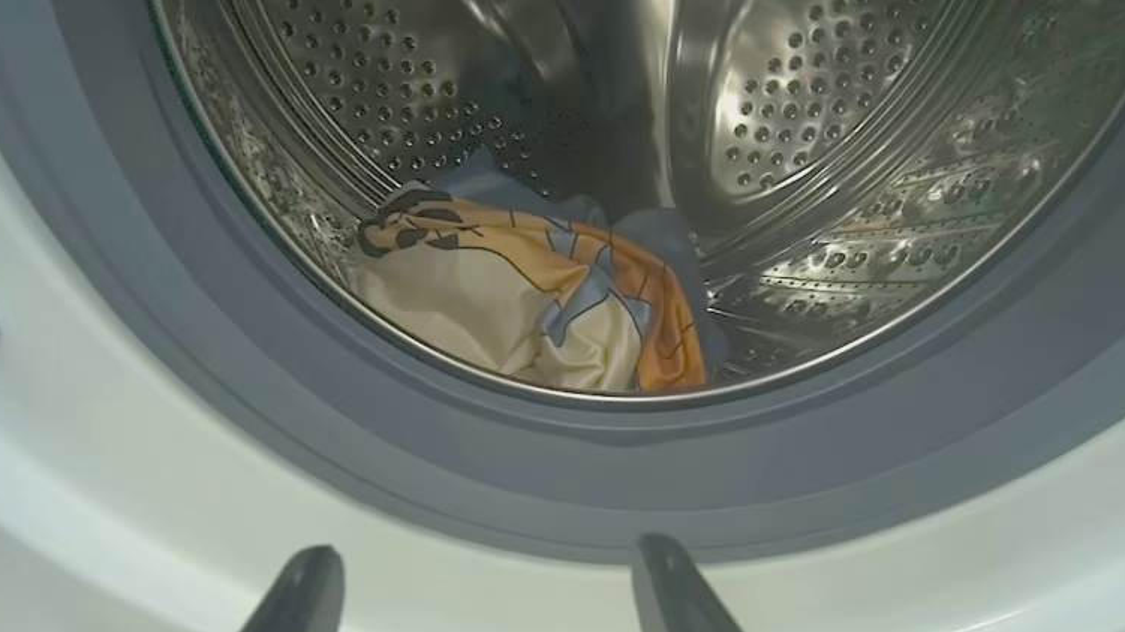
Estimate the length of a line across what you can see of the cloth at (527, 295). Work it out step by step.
Physical size ~ 18.5 cm
Endpoints: (367, 259), (699, 334)
Apparent size = sqrt((699 - 367)**2 + (334 - 259)**2) = 340 px
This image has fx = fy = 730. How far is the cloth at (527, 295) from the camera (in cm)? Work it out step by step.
Depth = focal length * physical size / apparent size = 730 * 18.5 / 340 = 39.7 cm
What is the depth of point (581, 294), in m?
0.383
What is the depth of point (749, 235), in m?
0.536
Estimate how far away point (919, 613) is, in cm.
26.8
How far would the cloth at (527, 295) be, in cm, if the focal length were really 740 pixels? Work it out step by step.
Depth = focal length * physical size / apparent size = 740 * 18.5 / 340 = 40.3 cm
